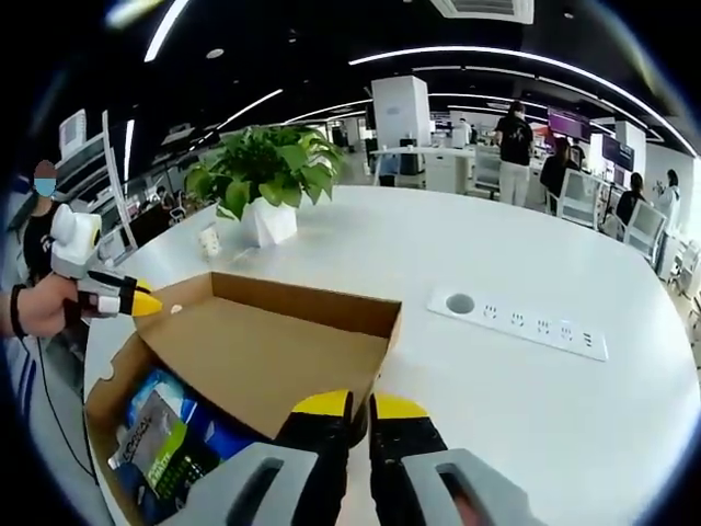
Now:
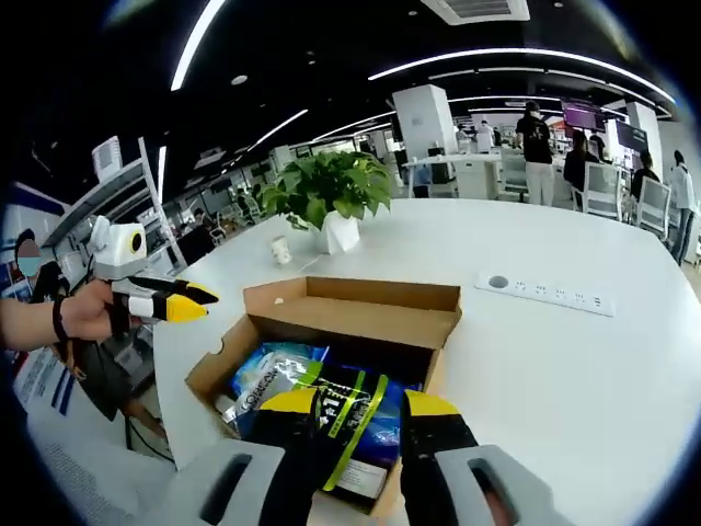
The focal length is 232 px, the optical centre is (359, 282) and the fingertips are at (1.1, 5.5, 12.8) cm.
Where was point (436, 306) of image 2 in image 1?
[367, 328]
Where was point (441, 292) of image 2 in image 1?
[377, 308]
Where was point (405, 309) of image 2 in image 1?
[326, 328]
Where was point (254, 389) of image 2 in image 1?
[133, 435]
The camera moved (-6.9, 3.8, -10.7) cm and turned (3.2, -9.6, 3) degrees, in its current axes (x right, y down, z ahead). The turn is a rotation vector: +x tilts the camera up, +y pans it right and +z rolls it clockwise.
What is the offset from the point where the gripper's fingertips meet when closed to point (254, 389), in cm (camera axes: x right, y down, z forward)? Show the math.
Same point in image 1: (133, 435)
Lens distortion: too large to triangulate
Depth by eye ≈ 23.0 cm
Right of the camera ≈ -12.2 cm
Down from the camera ≈ 12.5 cm
From the fingertips = (right, down, depth) - fingertips = (-12.2, 12.5, 23.0) - (1.1, 5.5, 12.8) = (-13.3, 7.0, 10.2) cm
Between the fingers? no
